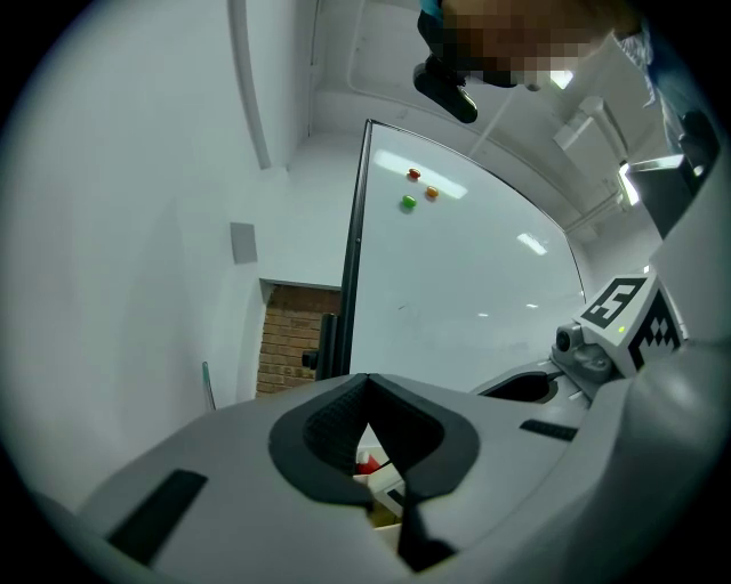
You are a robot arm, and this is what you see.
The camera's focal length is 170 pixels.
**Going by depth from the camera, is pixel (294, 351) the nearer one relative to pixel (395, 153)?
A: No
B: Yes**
A

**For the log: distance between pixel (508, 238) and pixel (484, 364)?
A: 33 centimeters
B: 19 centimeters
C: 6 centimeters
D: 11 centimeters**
A

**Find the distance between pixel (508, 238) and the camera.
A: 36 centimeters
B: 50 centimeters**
A

